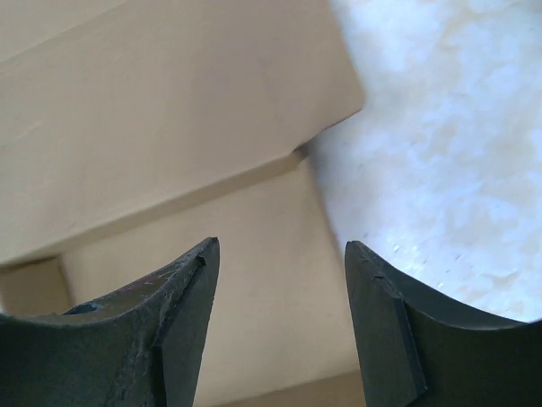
- Please estimate the fingertips' distance from the cardboard at (280, 334).
- 180 mm.
